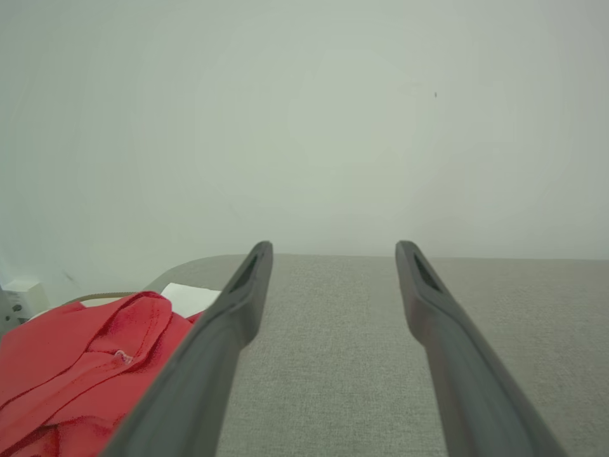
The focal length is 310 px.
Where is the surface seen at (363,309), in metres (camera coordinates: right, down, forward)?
(0.063, 0.088, 0.336)

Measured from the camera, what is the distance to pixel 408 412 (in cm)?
22.3

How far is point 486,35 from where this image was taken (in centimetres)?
46.1

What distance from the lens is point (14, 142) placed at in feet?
2.16

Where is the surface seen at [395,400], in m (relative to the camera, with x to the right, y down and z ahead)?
(0.069, 0.131, 0.233)

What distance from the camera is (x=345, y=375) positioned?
0.850ft

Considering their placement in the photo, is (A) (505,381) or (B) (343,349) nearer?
(A) (505,381)

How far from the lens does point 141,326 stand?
280 millimetres

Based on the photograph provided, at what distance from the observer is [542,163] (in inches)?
20.30

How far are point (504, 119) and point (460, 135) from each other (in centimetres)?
7.7

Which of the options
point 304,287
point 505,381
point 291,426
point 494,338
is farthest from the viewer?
point 304,287

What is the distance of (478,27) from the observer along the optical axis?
18.07 inches

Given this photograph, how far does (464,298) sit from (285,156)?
391 millimetres

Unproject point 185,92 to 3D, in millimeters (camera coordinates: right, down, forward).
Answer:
(-217, -247, 569)

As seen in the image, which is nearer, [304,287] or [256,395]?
[256,395]

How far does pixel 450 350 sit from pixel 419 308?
0.60 inches

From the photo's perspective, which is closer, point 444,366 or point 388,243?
point 444,366

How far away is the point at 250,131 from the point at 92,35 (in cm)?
32.5

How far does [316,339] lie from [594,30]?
0.63 meters

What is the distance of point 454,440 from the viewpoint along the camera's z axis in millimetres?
61

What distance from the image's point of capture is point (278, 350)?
29.4 cm

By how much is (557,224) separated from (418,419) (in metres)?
0.54

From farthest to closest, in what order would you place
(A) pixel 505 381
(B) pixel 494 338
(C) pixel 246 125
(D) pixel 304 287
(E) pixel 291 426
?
(C) pixel 246 125 > (D) pixel 304 287 > (B) pixel 494 338 > (E) pixel 291 426 > (A) pixel 505 381
